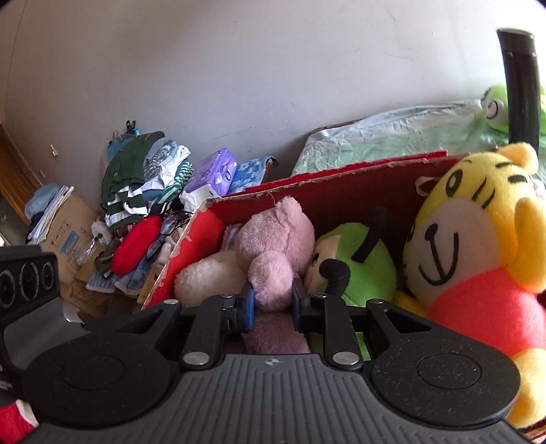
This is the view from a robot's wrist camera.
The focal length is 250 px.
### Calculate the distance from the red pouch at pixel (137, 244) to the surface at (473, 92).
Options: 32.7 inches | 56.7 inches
32.7 inches

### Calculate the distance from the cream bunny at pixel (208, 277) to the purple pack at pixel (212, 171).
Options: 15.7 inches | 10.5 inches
15.7 inches

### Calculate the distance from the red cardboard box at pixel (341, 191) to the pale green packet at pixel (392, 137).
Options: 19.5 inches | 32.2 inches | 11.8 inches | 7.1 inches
11.8 inches

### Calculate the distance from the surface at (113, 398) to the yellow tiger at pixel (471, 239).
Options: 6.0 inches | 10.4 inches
6.0 inches

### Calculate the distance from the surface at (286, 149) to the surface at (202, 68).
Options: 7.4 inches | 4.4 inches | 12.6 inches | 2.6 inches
12.6 inches

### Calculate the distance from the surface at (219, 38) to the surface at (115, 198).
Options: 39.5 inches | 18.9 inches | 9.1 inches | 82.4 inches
18.9 inches

